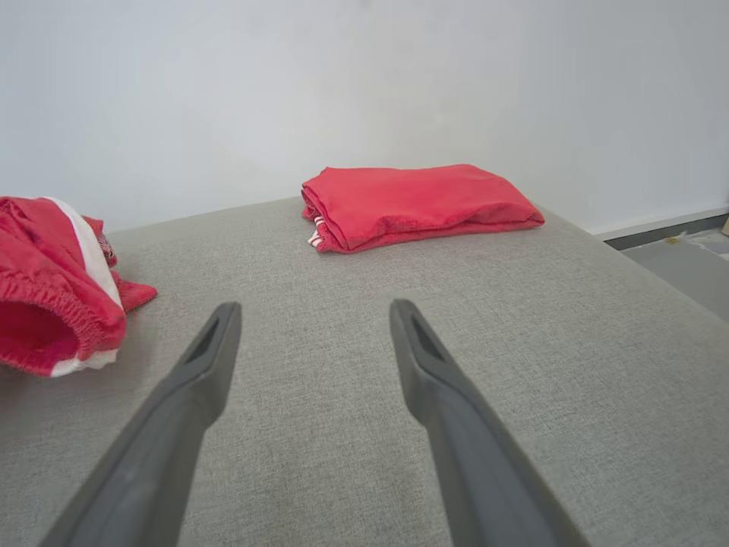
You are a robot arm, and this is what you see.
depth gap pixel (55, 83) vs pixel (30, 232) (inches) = 10.4
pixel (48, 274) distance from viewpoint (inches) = 6.9
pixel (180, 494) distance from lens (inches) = 2.5
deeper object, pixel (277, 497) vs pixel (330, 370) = pixel (330, 370)
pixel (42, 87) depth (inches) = 18.2
